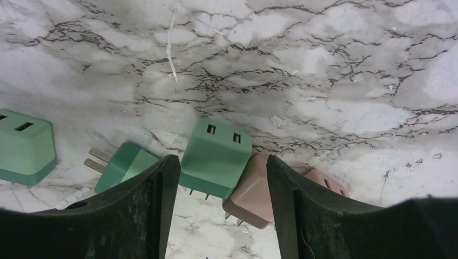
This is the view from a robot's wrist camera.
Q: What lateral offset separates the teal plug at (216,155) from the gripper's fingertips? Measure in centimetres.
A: 0.3 to the left
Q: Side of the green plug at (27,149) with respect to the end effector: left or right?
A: left
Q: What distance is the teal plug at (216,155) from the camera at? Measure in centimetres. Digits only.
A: 14.9
